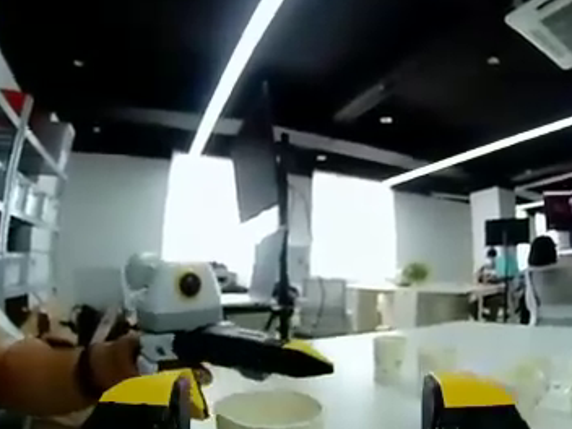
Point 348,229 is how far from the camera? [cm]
Around 602 cm.
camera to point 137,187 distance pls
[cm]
Around 498 cm.
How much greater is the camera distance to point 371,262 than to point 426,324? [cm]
Around 210 cm.
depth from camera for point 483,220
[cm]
Around 590 cm.
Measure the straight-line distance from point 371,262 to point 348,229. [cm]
Around 72 cm.
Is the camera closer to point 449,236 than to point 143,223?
No.
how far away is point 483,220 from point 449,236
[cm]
Around 85 cm.
